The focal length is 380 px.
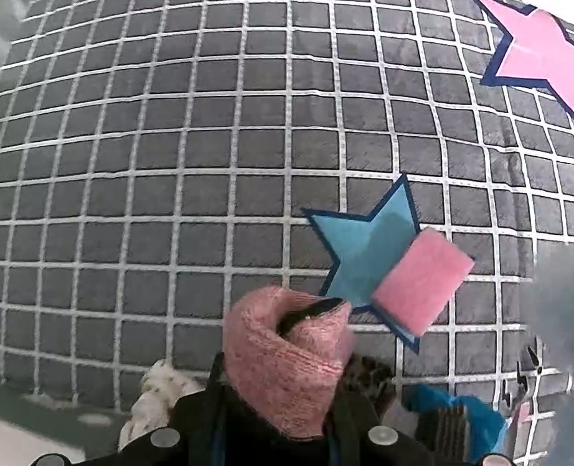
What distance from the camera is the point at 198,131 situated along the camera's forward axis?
0.31 metres

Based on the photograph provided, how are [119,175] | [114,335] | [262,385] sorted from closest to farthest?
[262,385], [114,335], [119,175]

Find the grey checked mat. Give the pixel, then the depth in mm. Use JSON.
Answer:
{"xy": [157, 155], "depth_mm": 303}

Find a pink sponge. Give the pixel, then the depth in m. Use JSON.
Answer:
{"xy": [424, 283], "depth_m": 0.256}

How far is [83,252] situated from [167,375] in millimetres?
129

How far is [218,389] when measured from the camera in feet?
0.30

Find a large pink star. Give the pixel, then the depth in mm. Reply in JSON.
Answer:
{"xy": [549, 50], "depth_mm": 330}

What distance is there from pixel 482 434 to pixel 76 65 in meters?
0.49

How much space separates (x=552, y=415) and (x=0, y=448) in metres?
0.50

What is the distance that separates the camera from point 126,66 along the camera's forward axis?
327mm

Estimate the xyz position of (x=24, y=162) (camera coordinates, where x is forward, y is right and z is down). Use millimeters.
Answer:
(306, -254, -76)

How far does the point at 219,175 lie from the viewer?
0.30 metres

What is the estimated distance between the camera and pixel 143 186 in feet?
0.97

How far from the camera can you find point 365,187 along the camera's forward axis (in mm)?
295

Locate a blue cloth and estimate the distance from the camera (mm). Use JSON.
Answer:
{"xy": [487, 428], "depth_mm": 213}

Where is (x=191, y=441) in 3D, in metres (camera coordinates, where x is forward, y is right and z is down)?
(0.074, -0.021, 0.046)

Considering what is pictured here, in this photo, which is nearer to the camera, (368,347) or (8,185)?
(368,347)

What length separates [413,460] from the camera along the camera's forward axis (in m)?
0.07

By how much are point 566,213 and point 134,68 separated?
43.0cm

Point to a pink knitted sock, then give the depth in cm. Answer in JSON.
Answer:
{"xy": [287, 367], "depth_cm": 7.9}

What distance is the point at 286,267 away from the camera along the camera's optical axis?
0.28m

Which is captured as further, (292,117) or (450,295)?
(292,117)
